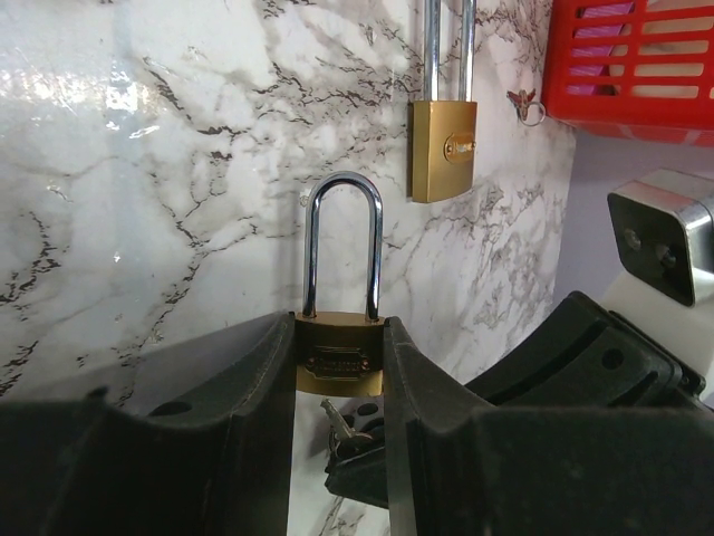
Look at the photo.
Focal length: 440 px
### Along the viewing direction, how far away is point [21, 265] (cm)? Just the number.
8.4

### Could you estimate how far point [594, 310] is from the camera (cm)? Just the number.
17.1

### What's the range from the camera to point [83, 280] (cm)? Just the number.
9.4

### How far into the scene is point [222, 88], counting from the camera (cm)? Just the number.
11.5

